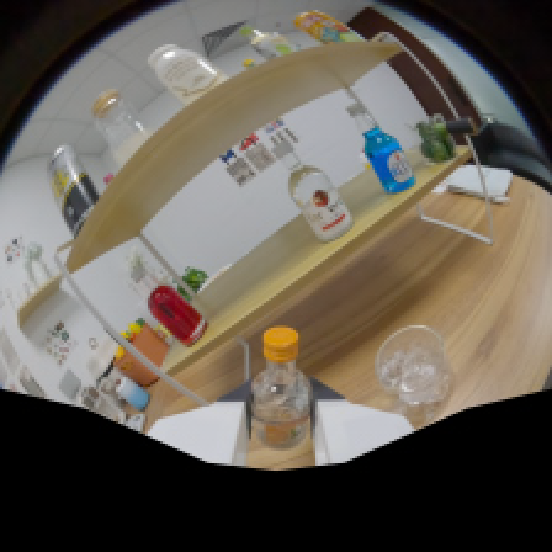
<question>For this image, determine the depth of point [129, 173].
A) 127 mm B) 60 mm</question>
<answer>A)</answer>
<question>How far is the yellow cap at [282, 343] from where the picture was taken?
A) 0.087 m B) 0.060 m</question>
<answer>A)</answer>
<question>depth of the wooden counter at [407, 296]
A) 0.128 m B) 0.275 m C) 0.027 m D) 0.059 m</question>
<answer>B)</answer>
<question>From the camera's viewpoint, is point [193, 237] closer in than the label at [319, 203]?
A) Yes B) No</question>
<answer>B)</answer>
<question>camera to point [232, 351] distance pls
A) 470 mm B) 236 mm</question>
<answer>A)</answer>
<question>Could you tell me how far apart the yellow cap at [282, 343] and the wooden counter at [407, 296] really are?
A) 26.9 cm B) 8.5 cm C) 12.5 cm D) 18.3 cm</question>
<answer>A)</answer>
